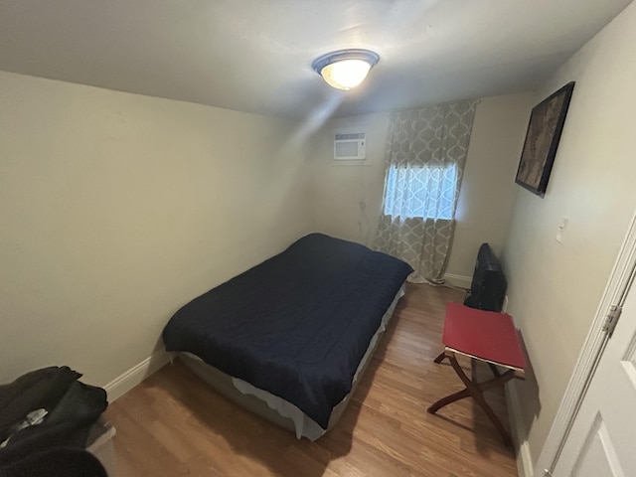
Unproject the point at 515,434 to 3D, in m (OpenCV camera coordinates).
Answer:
(1.12, 1.12, 1.45)

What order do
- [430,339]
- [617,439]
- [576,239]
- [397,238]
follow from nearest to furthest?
[617,439], [576,239], [430,339], [397,238]

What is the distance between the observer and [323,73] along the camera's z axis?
1461 mm

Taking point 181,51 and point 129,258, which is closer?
point 181,51

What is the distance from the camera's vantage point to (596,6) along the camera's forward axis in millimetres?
1016

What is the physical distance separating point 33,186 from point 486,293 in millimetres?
3068

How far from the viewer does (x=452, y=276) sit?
3.13 m

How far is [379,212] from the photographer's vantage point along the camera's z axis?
3.37m

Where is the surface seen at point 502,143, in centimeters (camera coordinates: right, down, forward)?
(187, -96, 259)

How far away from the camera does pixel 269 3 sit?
2.93 feet

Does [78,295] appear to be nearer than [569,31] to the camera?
No

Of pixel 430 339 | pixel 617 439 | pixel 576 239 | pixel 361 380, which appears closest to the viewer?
pixel 617 439

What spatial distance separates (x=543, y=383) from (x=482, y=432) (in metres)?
0.51

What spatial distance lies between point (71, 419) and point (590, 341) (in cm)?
200

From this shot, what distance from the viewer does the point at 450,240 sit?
3035 mm

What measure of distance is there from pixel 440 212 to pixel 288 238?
188cm

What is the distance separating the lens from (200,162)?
2.06 metres

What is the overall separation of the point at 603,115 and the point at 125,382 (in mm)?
3046

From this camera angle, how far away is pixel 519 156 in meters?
2.54

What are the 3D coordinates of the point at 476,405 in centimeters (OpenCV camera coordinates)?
(104, 109, 167)

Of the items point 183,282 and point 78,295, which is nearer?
point 78,295

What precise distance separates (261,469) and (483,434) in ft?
4.19

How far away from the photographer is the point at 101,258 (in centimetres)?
154
